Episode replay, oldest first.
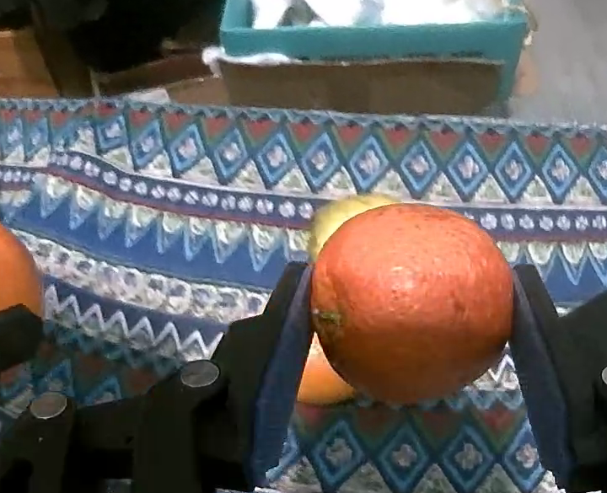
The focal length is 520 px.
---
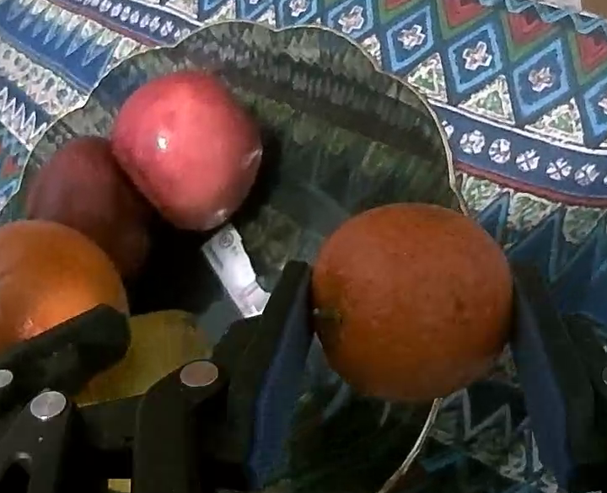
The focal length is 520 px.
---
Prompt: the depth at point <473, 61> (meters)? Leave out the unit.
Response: 0.229

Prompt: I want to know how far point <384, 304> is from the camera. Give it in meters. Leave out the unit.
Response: 0.101

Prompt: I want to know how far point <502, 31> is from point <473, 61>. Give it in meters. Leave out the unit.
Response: 0.022

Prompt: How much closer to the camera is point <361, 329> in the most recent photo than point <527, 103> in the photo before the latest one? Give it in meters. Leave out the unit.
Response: 0.835

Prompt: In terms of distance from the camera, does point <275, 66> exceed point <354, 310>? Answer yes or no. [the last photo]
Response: yes

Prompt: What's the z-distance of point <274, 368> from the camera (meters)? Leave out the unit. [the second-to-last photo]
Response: 0.086

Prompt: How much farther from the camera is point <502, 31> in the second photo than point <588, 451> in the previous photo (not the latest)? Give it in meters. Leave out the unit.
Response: 0.162

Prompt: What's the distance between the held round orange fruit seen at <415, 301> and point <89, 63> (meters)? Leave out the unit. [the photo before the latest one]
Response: 1.005

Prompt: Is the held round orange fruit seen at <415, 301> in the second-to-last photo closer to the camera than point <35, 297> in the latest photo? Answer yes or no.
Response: yes

